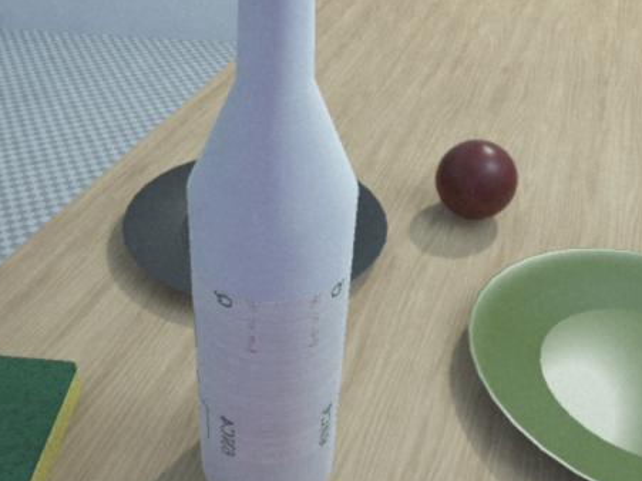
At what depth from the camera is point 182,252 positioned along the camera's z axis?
592mm

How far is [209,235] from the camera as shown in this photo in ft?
1.061

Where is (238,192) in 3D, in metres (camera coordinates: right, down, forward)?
(-0.034, -0.019, 0.310)

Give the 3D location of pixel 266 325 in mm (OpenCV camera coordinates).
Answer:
(-24, 37, 341)

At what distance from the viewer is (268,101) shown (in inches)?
11.80

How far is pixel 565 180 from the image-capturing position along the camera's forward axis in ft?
2.365

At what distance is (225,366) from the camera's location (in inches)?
14.30

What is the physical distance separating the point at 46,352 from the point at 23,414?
0.080 m

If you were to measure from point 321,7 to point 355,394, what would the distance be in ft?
2.326

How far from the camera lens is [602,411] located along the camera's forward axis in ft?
1.609

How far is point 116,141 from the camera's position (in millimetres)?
2411

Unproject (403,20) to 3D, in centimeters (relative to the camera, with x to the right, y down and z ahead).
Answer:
(11.0, -29.5, 103.6)

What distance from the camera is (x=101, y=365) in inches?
19.70

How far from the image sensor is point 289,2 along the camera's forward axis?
280mm
